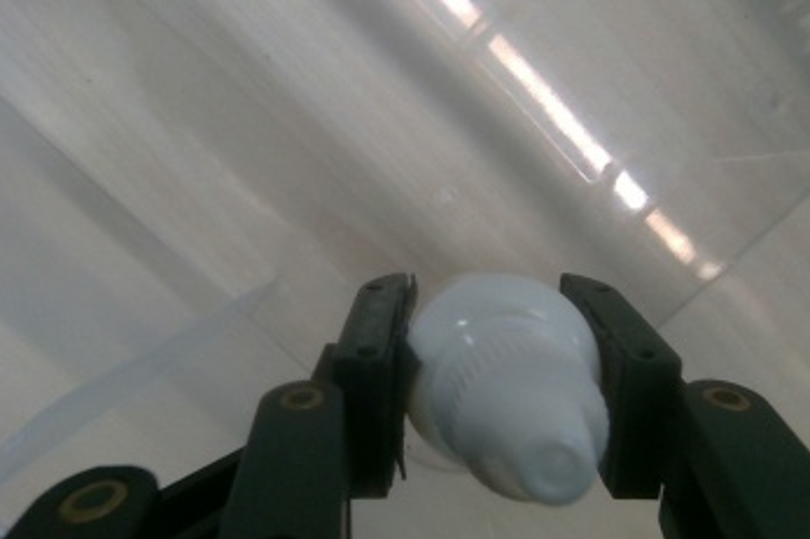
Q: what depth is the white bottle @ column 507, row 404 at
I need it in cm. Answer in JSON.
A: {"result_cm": 6.7}
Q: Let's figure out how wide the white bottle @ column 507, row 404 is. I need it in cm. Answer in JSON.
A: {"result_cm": 2.9}
